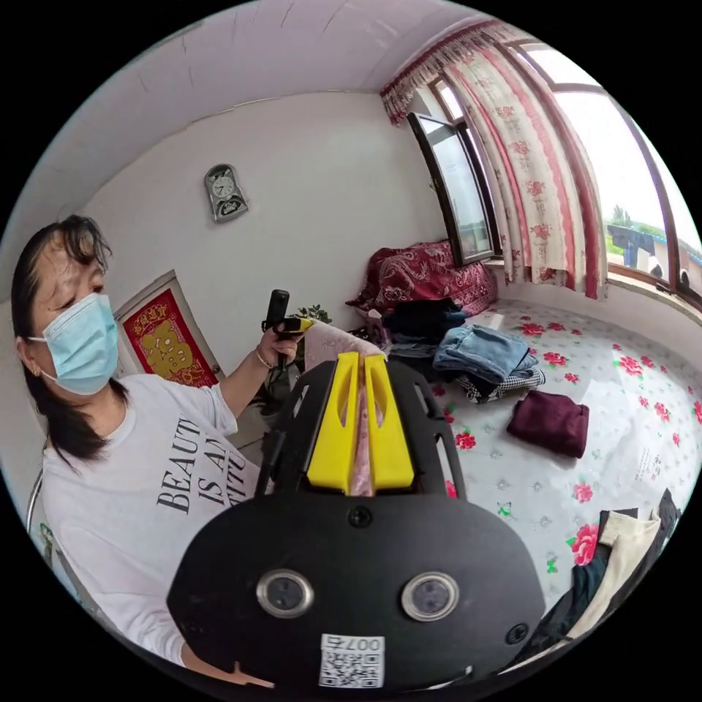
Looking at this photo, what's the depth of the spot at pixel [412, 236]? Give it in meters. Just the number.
1.74

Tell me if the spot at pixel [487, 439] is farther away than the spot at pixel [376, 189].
No.

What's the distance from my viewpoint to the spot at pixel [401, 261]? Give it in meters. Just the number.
1.48

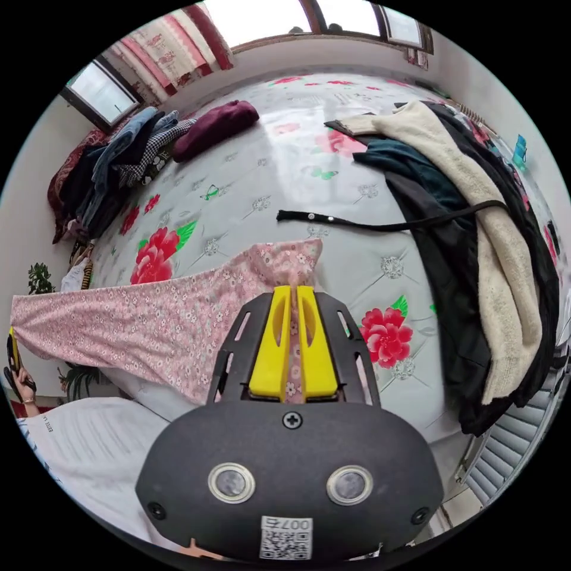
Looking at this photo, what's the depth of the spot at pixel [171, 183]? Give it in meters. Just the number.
0.40

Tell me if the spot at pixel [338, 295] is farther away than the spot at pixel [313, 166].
No.

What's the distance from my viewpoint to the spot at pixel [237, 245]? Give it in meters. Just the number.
0.27

